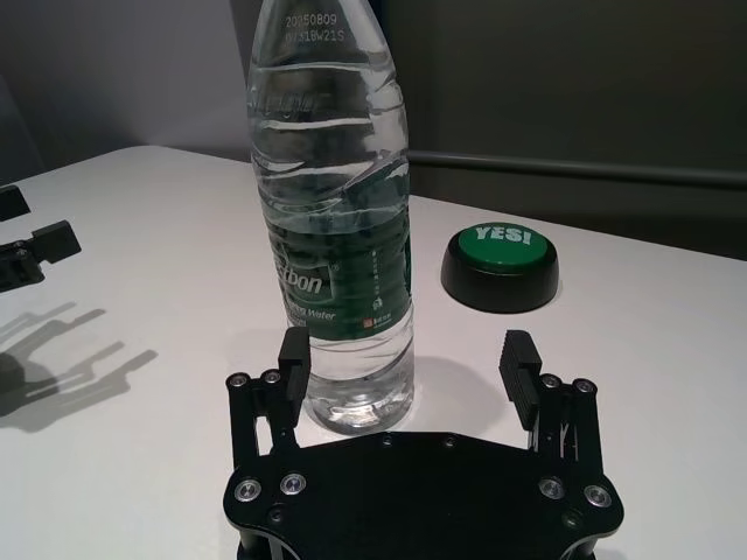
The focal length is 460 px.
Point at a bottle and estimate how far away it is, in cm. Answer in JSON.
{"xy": [328, 123], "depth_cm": 15.6}
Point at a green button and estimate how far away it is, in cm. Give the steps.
Position in the image: (496, 245)
Opposite edges: (459, 246), (547, 246)
Size in pixels = 547 - 459 = 88 px
Physical size ~ 6.3 cm
Depth = focal length * physical size / size in pixels = 460 * 6.3 / 88 = 32.9 cm
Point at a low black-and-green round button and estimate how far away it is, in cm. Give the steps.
Position in the image: (498, 268)
Opposite edges: (442, 267), (557, 267)
Size in pixels = 557 - 442 = 115 px
Physical size ~ 8.1 cm
Depth = focal length * physical size / size in pixels = 460 * 8.1 / 115 = 32.4 cm
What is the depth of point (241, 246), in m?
0.43
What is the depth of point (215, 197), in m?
0.53
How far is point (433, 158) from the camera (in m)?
0.77
